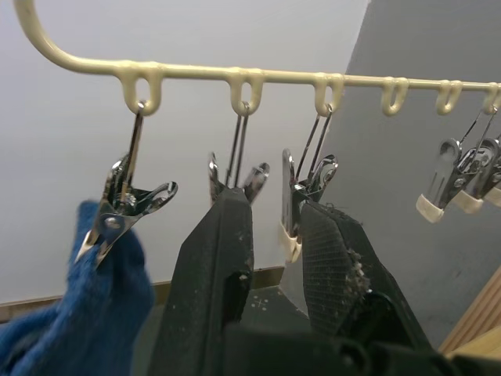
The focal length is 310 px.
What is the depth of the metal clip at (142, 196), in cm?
13.2
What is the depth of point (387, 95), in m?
0.186
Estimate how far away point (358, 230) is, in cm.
7.9
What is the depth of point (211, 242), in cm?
7.2
